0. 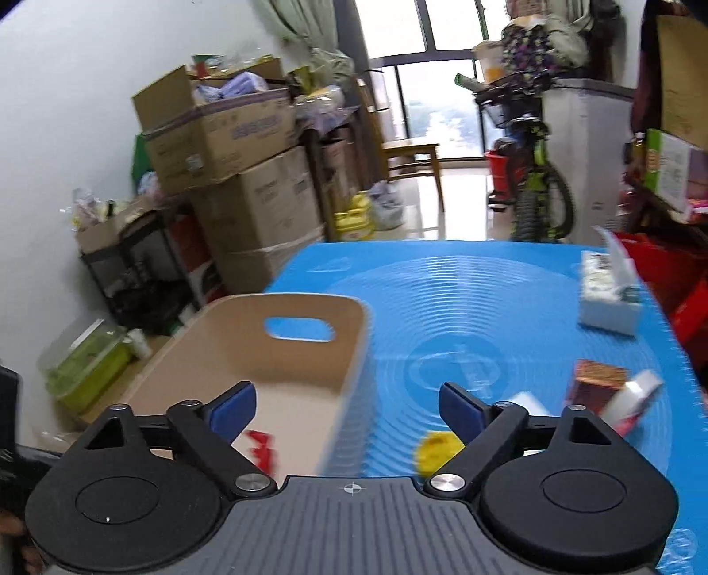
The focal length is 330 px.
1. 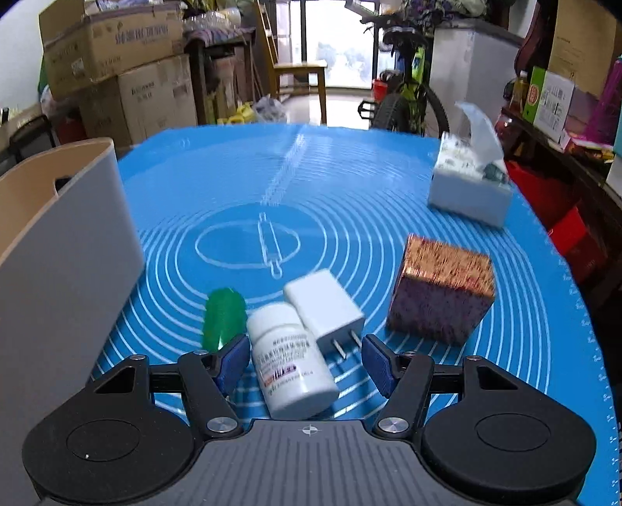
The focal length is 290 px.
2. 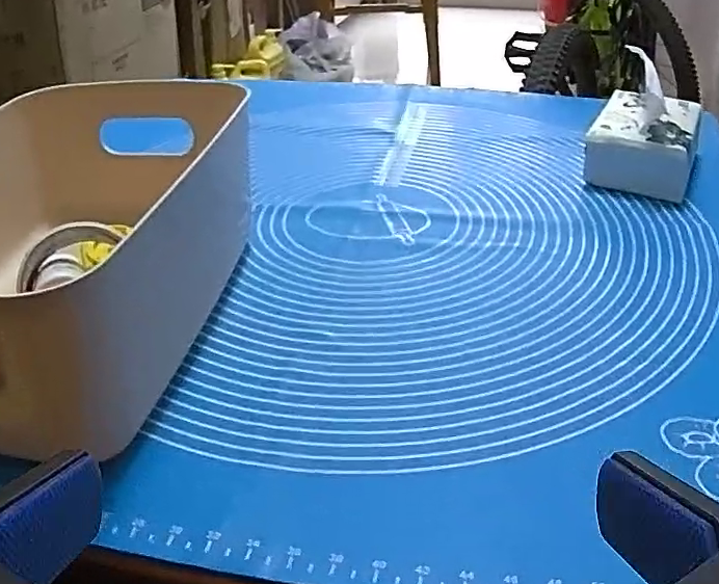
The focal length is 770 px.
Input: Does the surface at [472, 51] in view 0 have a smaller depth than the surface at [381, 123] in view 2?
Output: No
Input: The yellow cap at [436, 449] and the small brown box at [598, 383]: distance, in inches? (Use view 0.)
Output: 6.4 inches
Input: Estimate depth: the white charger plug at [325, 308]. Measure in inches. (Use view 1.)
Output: 6.7 inches
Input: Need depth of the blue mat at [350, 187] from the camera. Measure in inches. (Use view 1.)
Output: 12.7 inches
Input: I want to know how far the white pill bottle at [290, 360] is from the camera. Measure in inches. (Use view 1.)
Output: 5.3 inches
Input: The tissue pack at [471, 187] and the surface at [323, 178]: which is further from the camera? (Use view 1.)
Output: The surface at [323, 178]
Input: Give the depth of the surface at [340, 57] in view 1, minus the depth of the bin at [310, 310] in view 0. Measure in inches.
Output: 83.6 inches
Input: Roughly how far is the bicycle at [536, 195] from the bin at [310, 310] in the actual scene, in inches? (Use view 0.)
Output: 26.1 inches
